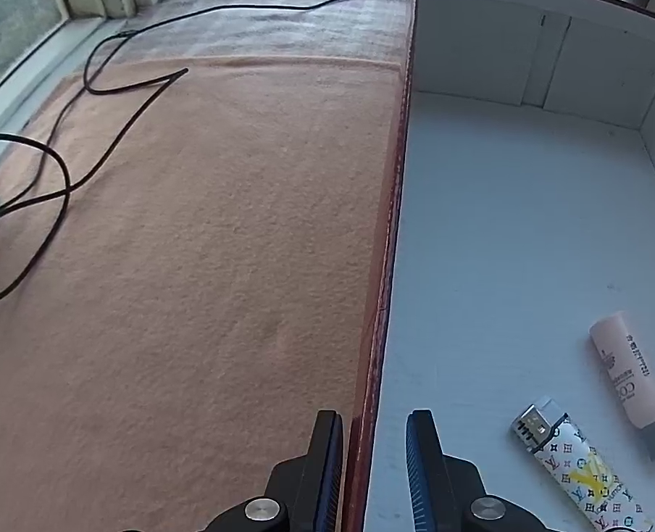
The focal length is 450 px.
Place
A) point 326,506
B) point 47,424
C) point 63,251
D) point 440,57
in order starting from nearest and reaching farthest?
point 326,506
point 47,424
point 63,251
point 440,57

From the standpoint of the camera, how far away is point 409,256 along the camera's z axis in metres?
0.220

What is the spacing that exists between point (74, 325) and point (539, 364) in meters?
0.237

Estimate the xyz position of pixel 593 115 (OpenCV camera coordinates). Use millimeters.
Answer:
(194, -118, 277)

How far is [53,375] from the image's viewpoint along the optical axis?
0.199 meters

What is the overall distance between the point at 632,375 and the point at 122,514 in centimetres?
23.8

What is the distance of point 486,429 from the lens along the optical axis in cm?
16.9

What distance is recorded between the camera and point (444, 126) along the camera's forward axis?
27.4 cm

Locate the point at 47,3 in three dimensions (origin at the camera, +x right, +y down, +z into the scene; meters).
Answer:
(-0.328, -0.307, 0.373)

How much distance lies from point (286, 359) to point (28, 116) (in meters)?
0.358

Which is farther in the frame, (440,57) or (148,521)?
(440,57)

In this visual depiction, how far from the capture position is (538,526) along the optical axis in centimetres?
6.4

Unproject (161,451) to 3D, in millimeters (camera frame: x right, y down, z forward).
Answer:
(-75, 80, 175)

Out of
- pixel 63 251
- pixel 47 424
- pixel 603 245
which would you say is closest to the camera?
pixel 47 424

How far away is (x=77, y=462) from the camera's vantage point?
173 millimetres

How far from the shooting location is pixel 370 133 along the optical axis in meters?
0.274

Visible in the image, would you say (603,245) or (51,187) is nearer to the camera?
(603,245)

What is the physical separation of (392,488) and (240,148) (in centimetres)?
21.7

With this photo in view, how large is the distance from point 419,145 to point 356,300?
115 mm

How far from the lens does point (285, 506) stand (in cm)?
7.5

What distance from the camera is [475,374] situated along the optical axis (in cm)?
18.4

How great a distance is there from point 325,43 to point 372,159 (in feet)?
0.505

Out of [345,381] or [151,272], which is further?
[151,272]
